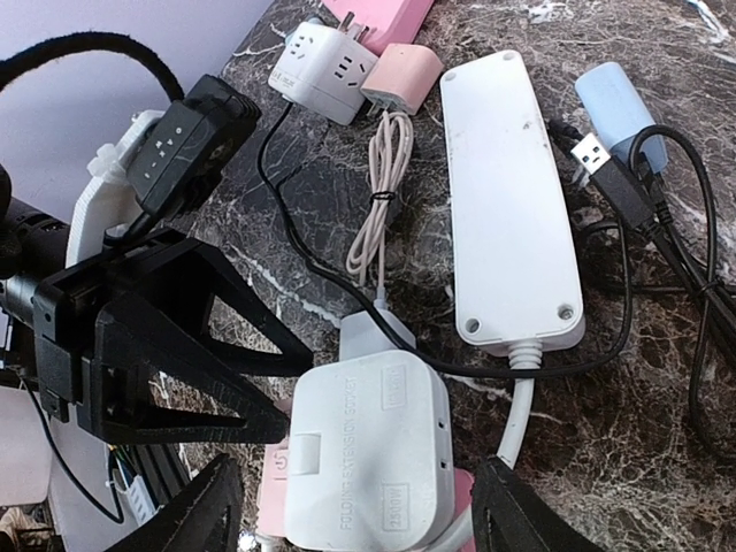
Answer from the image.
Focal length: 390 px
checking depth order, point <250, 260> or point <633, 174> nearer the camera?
point <633, 174>
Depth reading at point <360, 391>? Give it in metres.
0.124
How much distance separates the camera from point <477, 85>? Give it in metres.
0.184
